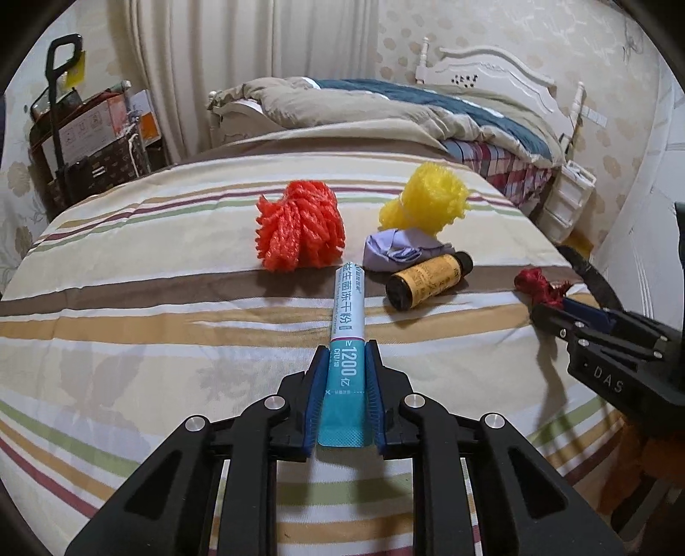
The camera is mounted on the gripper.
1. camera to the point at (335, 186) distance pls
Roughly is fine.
0.27 meters.
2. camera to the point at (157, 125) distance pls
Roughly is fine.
1.08 meters.
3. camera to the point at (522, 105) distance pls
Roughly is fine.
1.22 meters.
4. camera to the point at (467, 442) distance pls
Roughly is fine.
0.06 meters.
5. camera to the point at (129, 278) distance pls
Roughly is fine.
0.17 meters.
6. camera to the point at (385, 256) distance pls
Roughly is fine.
0.18 meters.
